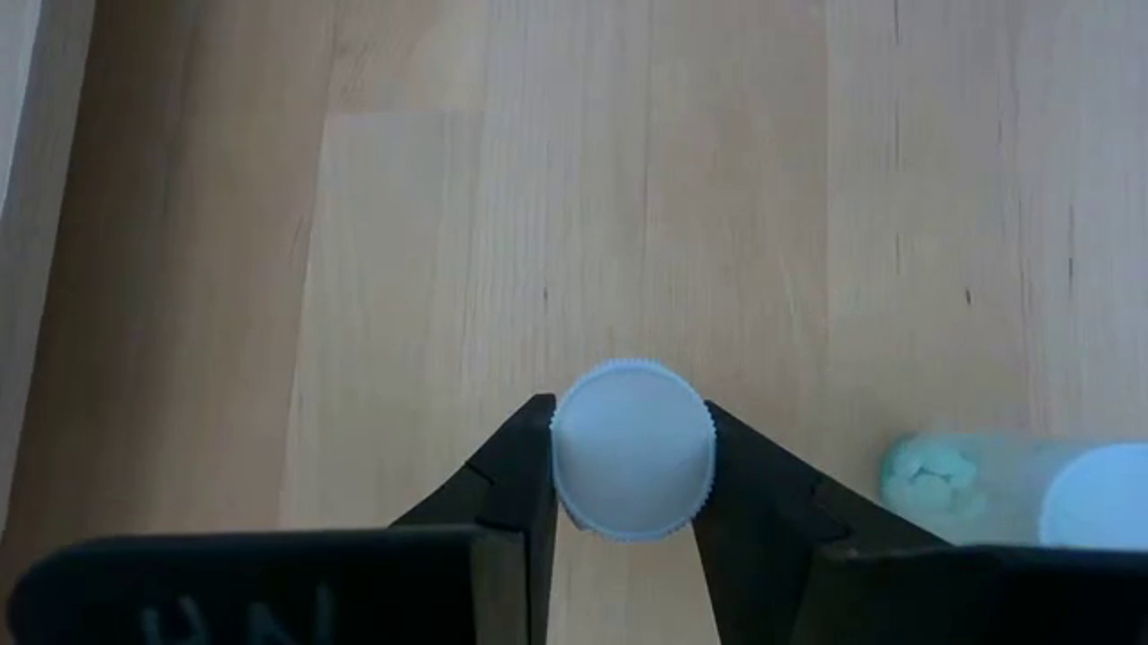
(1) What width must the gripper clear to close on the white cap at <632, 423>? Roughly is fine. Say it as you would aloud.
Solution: One inch.
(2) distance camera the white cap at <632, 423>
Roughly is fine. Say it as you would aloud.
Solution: Three inches.
